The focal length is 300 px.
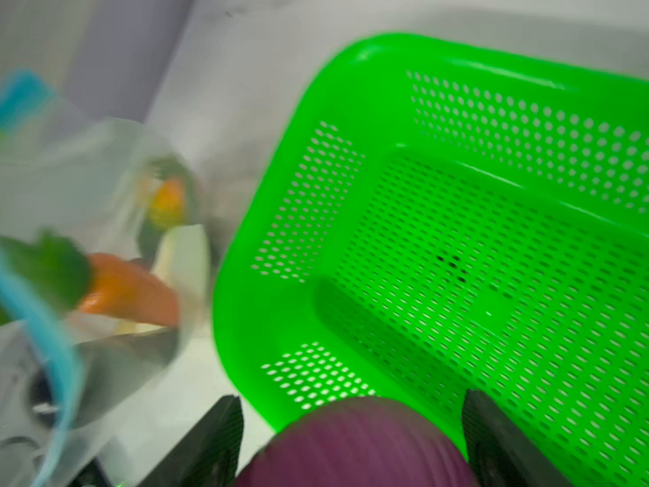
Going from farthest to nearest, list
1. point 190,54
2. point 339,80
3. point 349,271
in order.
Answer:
point 190,54 > point 349,271 > point 339,80

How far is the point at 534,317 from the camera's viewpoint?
0.219 metres

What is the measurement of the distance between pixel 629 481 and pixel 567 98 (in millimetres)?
237

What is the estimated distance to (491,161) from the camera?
0.774ft

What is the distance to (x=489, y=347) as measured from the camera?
9.10 inches

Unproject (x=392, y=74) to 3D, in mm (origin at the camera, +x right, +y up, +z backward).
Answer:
(54, 124, -225)

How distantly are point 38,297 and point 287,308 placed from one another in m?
0.181

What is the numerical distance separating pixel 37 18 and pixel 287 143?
286 mm

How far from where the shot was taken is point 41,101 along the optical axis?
13.3 cm

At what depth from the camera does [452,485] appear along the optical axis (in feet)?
0.207

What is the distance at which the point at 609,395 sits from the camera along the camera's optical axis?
0.193 m

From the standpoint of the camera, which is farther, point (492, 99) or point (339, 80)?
point (339, 80)

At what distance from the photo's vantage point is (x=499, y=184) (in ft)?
0.796

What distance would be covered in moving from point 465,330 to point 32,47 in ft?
1.570

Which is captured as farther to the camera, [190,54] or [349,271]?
[190,54]

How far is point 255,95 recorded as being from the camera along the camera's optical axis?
0.399 metres

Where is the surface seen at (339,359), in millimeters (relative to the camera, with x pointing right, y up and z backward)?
(15, -101, -278)

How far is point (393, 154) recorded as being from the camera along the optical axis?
29.3 centimetres

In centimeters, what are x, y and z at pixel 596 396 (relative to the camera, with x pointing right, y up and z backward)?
(19.3, -10.2, -19.6)

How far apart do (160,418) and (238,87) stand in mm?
419

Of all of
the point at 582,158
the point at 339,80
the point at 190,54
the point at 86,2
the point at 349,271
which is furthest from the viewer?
the point at 190,54

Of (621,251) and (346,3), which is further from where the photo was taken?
(346,3)

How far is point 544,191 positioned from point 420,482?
24.3cm
